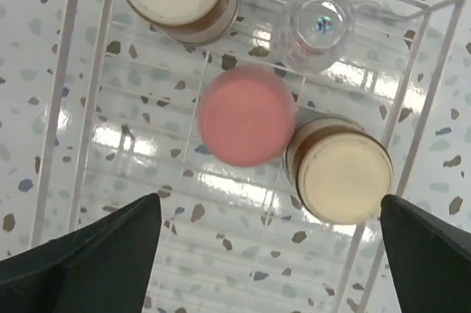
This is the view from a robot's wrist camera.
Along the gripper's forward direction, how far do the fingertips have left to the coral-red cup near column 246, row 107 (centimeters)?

8.9 cm.

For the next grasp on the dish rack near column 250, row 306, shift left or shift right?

Left, judging by the image.

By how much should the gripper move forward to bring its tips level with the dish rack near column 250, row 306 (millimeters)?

Approximately 66 mm.

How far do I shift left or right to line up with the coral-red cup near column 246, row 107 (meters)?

0.014 m to the left.

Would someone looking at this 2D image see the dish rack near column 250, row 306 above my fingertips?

No.

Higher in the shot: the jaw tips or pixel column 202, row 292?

In the shot, the jaw tips appear higher than pixel column 202, row 292.

